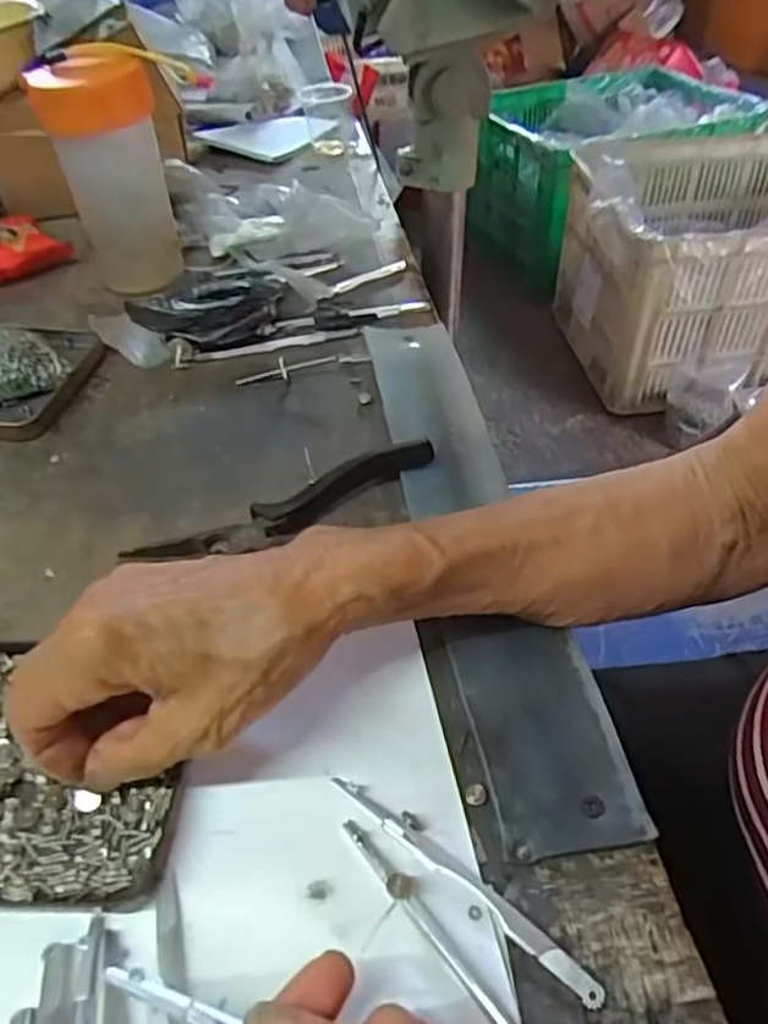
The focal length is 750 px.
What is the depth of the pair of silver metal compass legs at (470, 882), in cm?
23.9
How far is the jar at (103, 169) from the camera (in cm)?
50.4
